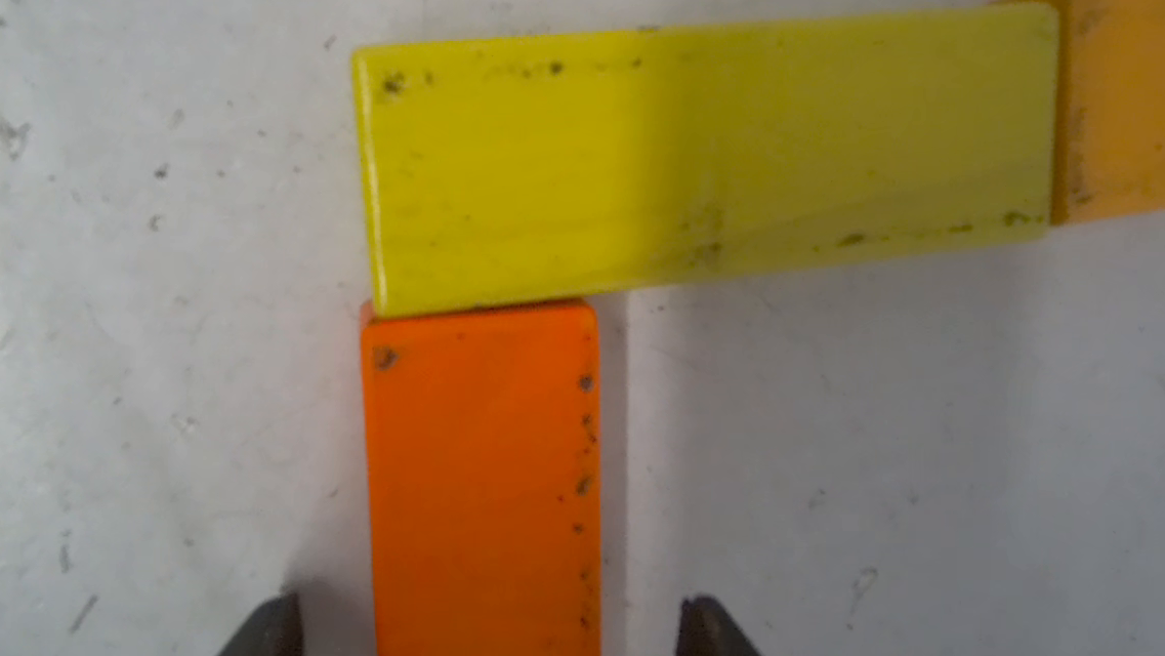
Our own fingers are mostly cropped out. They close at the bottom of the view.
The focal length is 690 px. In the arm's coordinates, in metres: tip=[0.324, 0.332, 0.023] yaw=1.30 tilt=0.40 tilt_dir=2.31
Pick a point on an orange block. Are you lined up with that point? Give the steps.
Orange block: at (485, 535)
Where the gripper would land: (493, 637)
Gap right in the picture ≈ -0.003 m
Gap up in the picture ≈ 0.019 m
Picture right, in the arm's axes = (cos(yaw), sin(yaw)) = (cos(1.30), sin(1.30)) = (0.267, 0.964)
Picture up, in the arm's axes = (-sin(yaw), cos(yaw)) = (-0.964, 0.267)
Move = gap right × picture right + gap up × picture up = -0.003 × (0.267, 0.964) + 0.019 × (-0.964, 0.267) = (-0.019, 0.002) m
New position = tip + move = (0.324, 0.332) + (-0.019, 0.002) = (0.305, 0.334) m
Length of the move = √((-0.019)² + 0.002²) = 0.019 m
Lined up (within 0.02 m)? 0.019 < 0.02, so yes
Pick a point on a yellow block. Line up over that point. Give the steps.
Yellow block: at (703, 163)
Where the gripper would land: (493, 637)
Gap right in the picture ≈ 0.022 m
Gap up in the picture ≈ 0.061 m
Picture right, in the arm's axes = (cos(yaw), sin(yaw)) = (cos(1.30), sin(1.30)) = (0.267, 0.964)
Picture up, in the arm's axes = (-sin(yaw), cos(yaw)) = (-0.964, 0.267)
Move = gap right × picture right + gap up × picture up = 0.022 × (0.267, 0.964) + 0.061 × (-0.964, 0.267) = (-0.053, 0.037) m
New position = tip + move = (0.324, 0.332) + (-0.053, 0.037) = (0.271, 0.369) m
Length of the move = √((-0.053)² + 0.037²) = 0.065 m
Lined up before the move (within 0.02 m)? 0.065 ≥ 0.02, so no
